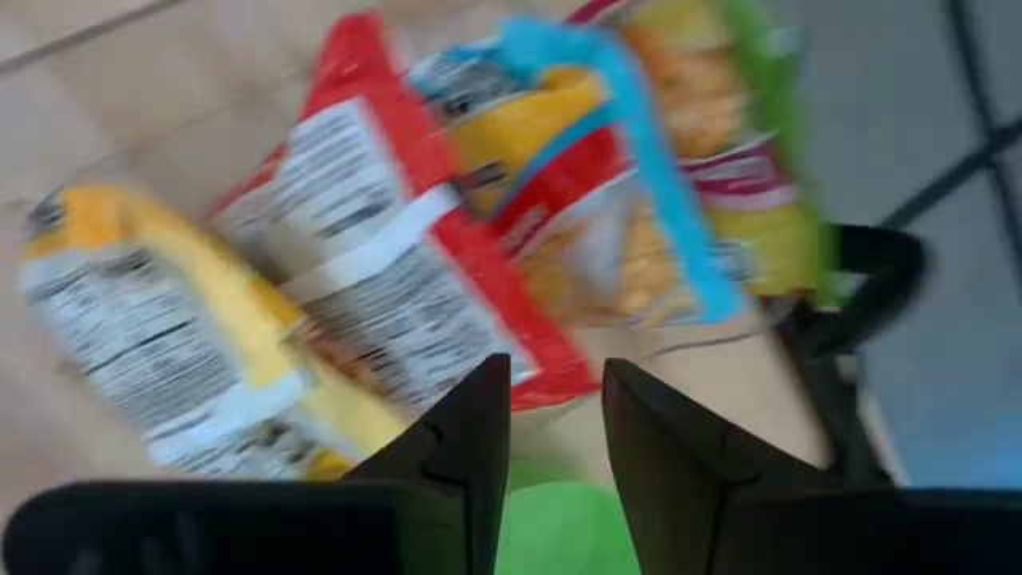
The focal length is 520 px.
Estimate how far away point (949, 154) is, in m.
1.491
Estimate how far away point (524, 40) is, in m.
0.150
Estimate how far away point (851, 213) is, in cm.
141.7
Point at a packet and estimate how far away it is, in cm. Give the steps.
Pixel: (179, 333)
Opposite edges: (120, 412), (261, 279)
Apparent size = √((261 − 120)² + (412 − 279)²) = 194 px
Actual size ≈ 4.9 cm
Distance = focal length × actual size ÷ apparent size = 520 × 4.9 ÷ 194 = 13.1 cm
